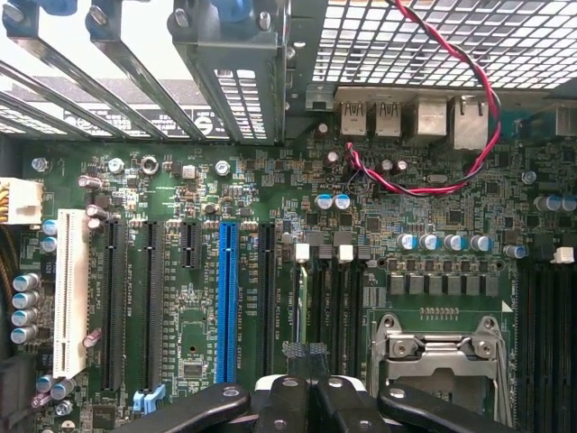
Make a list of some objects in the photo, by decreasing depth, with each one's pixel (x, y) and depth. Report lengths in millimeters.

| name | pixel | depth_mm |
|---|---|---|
| green computer motherboard | [208, 263] | 195 |
| silver cylindrical capacitor | [548, 203] | 192 |
| silver cylindrical capacitor | [514, 252] | 192 |
| black RAM slot | [266, 306] | 192 |
| silver cylindrical capacitor | [406, 242] | 191 |
| silver cylindrical capacitor | [478, 243] | 190 |
| silver cylindrical capacitor | [62, 409] | 190 |
| black RAM slot | [190, 232] | 189 |
| blue expansion slot | [228, 232] | 188 |
| black expansion slot | [153, 232] | 187 |
| black RAM slot | [113, 289] | 187 |
| silver cylindrical capacitor | [27, 281] | 185 |
| silver cylindrical capacitor | [25, 299] | 185 |
| silver cylindrical capacitor | [22, 317] | 185 |
| silver cylindrical capacitor | [59, 391] | 185 |
| silver cylindrical capacitor | [330, 160] | 185 |
| silver cylindrical capacitor | [23, 335] | 185 |
| silver cylindrical capacitor | [85, 181] | 184 |
| silver cylindrical capacitor | [93, 211] | 183 |
| white expansion slot | [71, 291] | 182 |

